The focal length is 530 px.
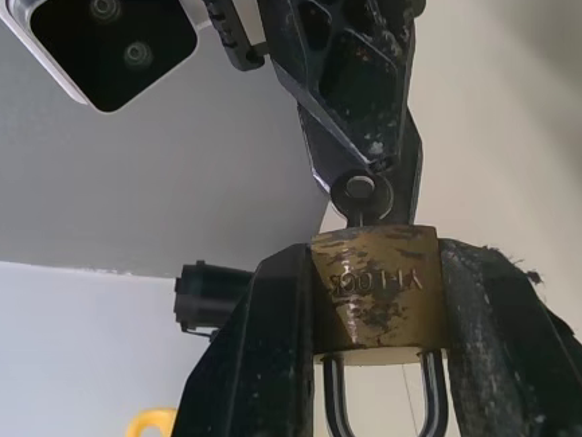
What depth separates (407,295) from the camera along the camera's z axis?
0.284 feet

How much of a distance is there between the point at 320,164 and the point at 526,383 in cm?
6.8

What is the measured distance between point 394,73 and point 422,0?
0.189 ft

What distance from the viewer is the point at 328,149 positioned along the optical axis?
114 mm

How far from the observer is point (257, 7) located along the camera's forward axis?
0.136 meters

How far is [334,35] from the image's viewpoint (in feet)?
0.330

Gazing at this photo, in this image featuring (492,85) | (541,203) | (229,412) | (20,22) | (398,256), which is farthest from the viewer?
(492,85)

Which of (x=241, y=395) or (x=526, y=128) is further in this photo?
(x=526, y=128)

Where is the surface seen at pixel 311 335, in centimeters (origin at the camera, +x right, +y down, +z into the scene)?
(0.3, 1.8, 8.2)

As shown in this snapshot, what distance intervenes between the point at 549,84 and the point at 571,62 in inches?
0.71

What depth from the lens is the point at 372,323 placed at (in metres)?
0.086

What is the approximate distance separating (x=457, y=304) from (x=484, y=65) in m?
0.289

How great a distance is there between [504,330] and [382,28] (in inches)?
2.44

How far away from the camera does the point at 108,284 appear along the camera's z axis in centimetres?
93.4

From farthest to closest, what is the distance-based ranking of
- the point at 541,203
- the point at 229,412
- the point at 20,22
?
the point at 541,203, the point at 20,22, the point at 229,412

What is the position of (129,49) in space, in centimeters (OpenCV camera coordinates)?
(-4.7, -4.9, 15.7)

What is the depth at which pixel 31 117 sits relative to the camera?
2.481 feet

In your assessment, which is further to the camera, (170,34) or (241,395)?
(170,34)

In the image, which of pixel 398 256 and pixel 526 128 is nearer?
pixel 398 256

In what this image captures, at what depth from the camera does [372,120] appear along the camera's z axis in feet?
0.317

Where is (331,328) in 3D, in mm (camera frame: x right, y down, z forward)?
(7, 18, 88)

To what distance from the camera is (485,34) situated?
334mm
